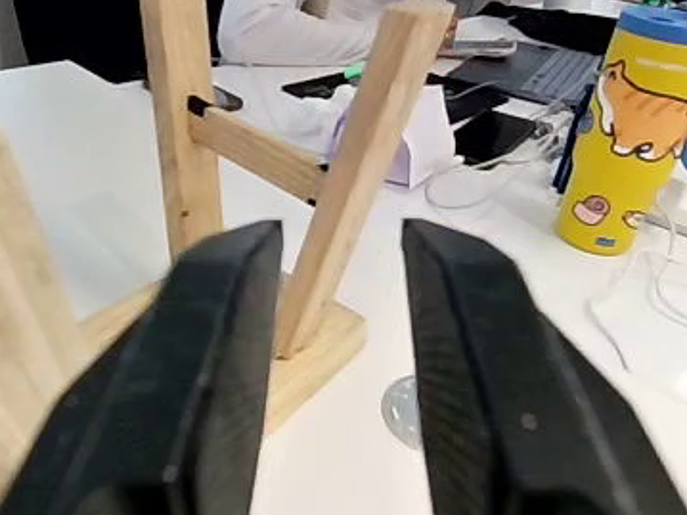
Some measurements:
Input: Which is closest to the camera between the surface at (351, 10) and the leg at pixel (364, 150)?
Output: leg at pixel (364, 150)
Input: Which is closest to the camera between the surface at (379, 464) and the surface at (171, 33)?
Output: surface at (171, 33)
Input: Which is closest to the camera between the surface at (328, 29) and the surface at (243, 131)?
Output: surface at (243, 131)
